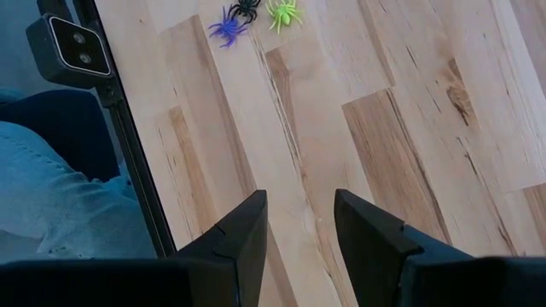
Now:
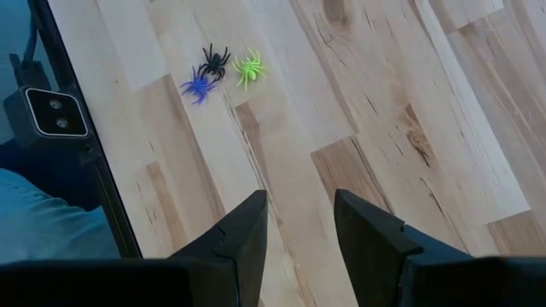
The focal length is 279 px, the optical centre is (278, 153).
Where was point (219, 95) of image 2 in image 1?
[249, 40]
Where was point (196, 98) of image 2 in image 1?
[224, 41]
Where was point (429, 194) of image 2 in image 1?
[464, 155]
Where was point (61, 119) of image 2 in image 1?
[85, 55]
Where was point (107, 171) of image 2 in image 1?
[128, 115]
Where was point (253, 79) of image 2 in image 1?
[287, 23]
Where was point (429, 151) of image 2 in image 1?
[469, 109]
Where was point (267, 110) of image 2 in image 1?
[299, 57]
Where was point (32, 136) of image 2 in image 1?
[57, 66]
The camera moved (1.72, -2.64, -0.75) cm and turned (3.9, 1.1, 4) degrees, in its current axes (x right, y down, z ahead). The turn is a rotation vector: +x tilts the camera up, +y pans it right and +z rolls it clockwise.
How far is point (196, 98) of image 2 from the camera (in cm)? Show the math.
Same point in image 1: (224, 41)
Lens distortion: small
With the camera's turn undone = (224, 41) rotated by (-3.9, -1.1, -4) degrees = (213, 66)
Disparity in y = 66 − 98 = -32 px
Pixels from centre = 66 − 153 = -87 px
Depth = (focal length × move down − pixels from centre × move ahead) / disparity = (279 × (-2.64) − (-87) × (-0.75)) / (-32) = (-736.56 − 65.25) / (-32) = -801.81 / (-32) = 25.1 cm
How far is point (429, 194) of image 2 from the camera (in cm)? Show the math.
Same point in image 1: (464, 155)
Lens distortion: small
With the camera's turn undone = (464, 155) rotated by (-3.9, -1.1, -4) degrees = (457, 161)
Disparity in y = 161 − 194 = -33 px
Pixels from centre = 161 − 153 = 8 px
Depth = (focal length × move down − pixels from centre × move ahead) / disparity = (279 × (-2.64) − 8 × (-0.75)) / (-33) = (-736.56 − (-6)) / (-33) = -730.56 / (-33) = 22.1 cm
